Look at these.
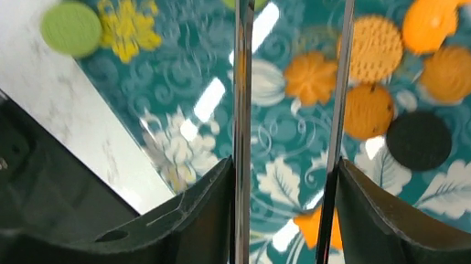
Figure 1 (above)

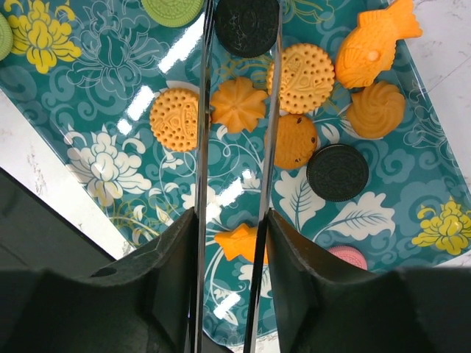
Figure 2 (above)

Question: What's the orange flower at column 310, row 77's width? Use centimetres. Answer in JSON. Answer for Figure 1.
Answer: {"value_cm": 3.8}

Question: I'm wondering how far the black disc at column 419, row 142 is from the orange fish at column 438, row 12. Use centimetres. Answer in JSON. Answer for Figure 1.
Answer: {"value_cm": 9.2}

